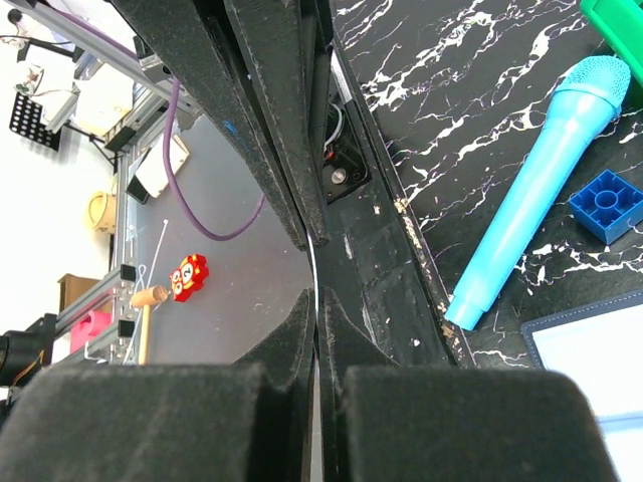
Question: How far away does the point at (187,337) sit from the point where this was shot?
Answer: 58 cm.

Question: How far away does the point at (627,453) sit from the point where this was shot?
Answer: 26 cm.

Question: How far away does the point at (384,345) sit from the point where this was shot?
Answer: 38 cm.

Question: How far away does the point at (368,394) sit from the point where this was shot?
Answer: 3 cm.

Question: How far away does the point at (20,192) sit from the point where this was shot?
Answer: 221 cm.

Question: How far away does the point at (70,171) sit from the point where this was shot?
Answer: 251 cm.

Question: Can you tell if the point at (385,333) is more than 73 cm away from the camera? Yes or no?
Answer: No.

Question: What is the direct line distance between the point at (70,171) and the point at (368,394)?
Answer: 300 cm.

